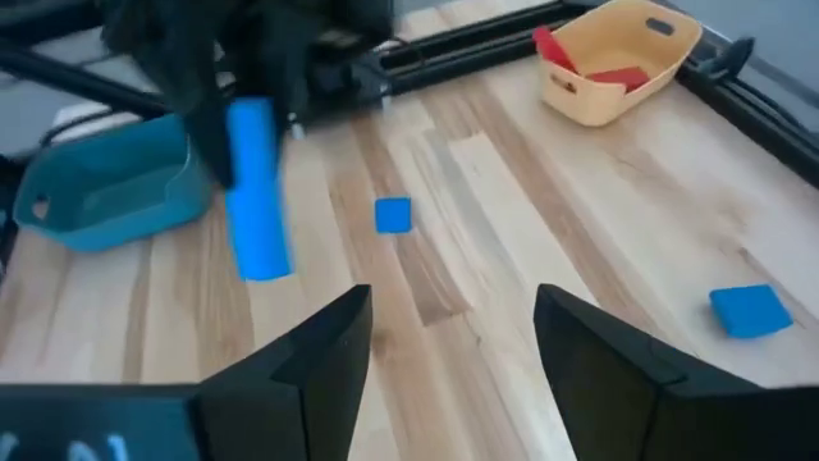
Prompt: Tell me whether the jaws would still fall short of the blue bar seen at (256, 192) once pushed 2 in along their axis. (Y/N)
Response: Y

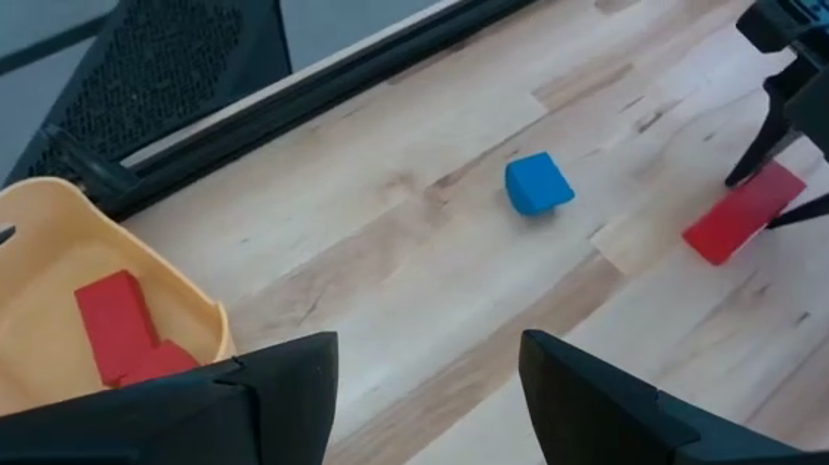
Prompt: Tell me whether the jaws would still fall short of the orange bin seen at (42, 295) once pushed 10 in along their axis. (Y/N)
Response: N

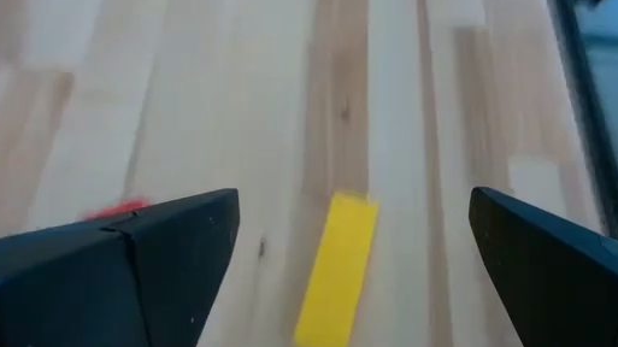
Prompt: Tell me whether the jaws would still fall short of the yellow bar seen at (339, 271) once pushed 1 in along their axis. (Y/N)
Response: Y

